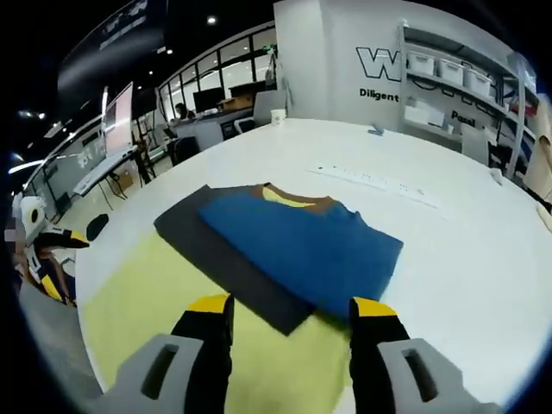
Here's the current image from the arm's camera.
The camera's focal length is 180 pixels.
I'm trying to figure out how much farther back the point at (416, 208) is than the point at (314, 353). Any idea? Use cm. Approx. 14.0 cm
ok so the point at (379, 233) and the point at (164, 202), which one is further away from the camera in this shot The point at (164, 202)
Check whether the dark template at pixel (228, 259) lies at a greater depth than the point at (308, 347). Yes
Camera-to-point at (292, 264) range? Use cm. Approx. 19.7 cm
Say how far the point at (433, 204) is from the dark template at pixel (228, 259). Use cm. Approx. 36.8 cm
Can you measure the point at (292, 264) to the point at (416, 208)? Use cm. Approx. 24.6 cm
10 cm — is the point at (433, 204) closer than that to the camera? No
